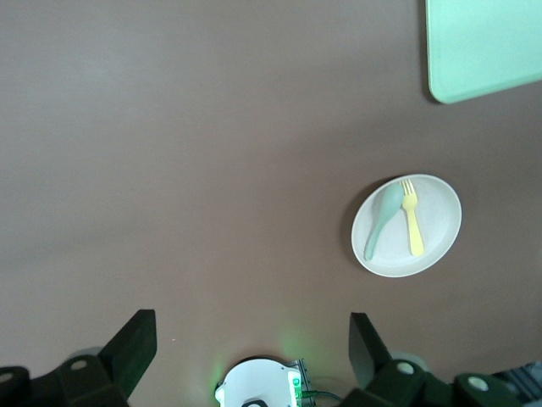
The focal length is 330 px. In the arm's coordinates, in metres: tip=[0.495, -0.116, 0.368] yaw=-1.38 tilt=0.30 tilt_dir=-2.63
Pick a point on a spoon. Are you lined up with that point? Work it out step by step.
Spoon: pixel (392, 195)
Where the gripper would land: (242, 159)
Gap right in the picture: about 0.245 m
Gap up in the picture: about -0.067 m
Picture right, in the arm's axes = (cos(yaw), sin(yaw)) = (cos(-1.38), sin(-1.38)) = (0.190, -0.982)
Picture up, in the arm's axes = (-sin(yaw), cos(yaw)) = (0.982, 0.190)
Move = gap right * picture right + gap up * picture up = 0.245 * (0.190, -0.982) + (-0.067) * (0.982, 0.190) = (-0.019, -0.253) m
Target = tip + move = (0.495, -0.116) + (-0.019, -0.253) = (0.476, -0.369) m
Length of the move = sqrt((-0.019)^2 + (-0.253)^2) = 0.254 m
Lined up (within 0.02 m)? 0.254 >= 0.02, so no
